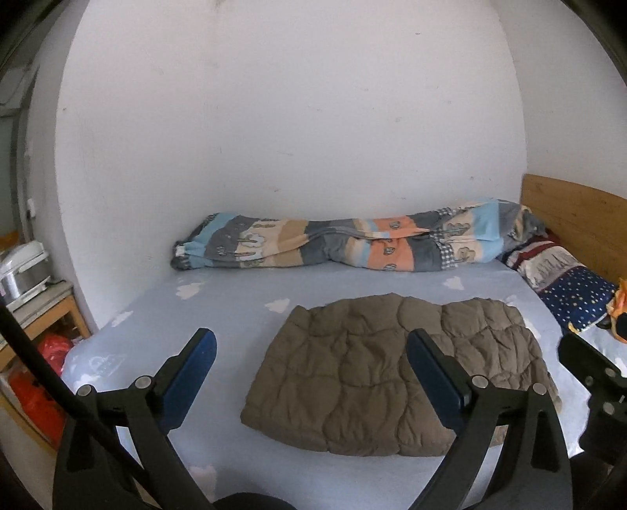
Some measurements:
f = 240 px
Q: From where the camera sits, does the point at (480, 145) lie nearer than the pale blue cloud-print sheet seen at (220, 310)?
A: nope
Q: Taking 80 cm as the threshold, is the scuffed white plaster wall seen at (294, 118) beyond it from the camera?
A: yep
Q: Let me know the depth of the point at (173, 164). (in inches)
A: 37.2 in
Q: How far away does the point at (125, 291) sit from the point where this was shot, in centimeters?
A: 71.2 cm
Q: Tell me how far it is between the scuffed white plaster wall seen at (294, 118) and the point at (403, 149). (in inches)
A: 24.4 in
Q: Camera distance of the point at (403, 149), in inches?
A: 44.6 in
